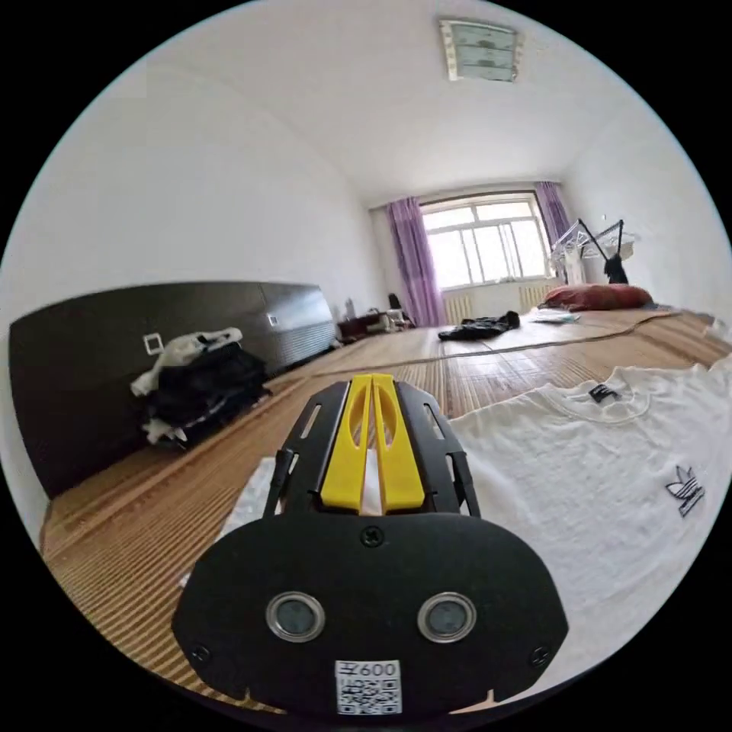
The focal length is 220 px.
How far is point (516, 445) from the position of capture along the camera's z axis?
0.821 ft

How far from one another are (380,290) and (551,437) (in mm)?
4370

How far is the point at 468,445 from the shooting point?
11.19 inches

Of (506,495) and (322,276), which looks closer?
(506,495)

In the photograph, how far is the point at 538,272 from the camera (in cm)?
339.7

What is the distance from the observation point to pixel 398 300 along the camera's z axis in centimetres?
454.3

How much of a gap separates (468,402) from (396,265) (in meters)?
4.604

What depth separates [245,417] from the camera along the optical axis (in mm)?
636

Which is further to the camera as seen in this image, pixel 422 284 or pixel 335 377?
pixel 422 284

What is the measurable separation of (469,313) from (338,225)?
3.067 m

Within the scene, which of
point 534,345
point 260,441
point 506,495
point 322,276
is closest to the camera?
point 506,495

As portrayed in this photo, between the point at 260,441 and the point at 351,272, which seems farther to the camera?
the point at 351,272

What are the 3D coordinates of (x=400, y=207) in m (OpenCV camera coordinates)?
(0.668, -3.525, 3.809)

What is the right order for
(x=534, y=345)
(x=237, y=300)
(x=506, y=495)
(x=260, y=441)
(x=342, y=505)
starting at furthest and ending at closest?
1. (x=237, y=300)
2. (x=534, y=345)
3. (x=260, y=441)
4. (x=506, y=495)
5. (x=342, y=505)

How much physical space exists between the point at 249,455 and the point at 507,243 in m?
5.278

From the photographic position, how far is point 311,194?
2.239m

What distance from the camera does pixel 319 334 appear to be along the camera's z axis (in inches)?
80.89

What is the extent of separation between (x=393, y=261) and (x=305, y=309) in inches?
126.69

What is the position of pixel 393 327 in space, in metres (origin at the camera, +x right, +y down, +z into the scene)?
(0.292, -0.566, 2.631)

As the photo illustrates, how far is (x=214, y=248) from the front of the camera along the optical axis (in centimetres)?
113.6

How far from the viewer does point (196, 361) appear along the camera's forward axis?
1.651ft

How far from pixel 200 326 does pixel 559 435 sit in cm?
146.5

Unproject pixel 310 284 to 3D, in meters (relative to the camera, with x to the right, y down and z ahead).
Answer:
(-0.614, -0.933, 2.111)
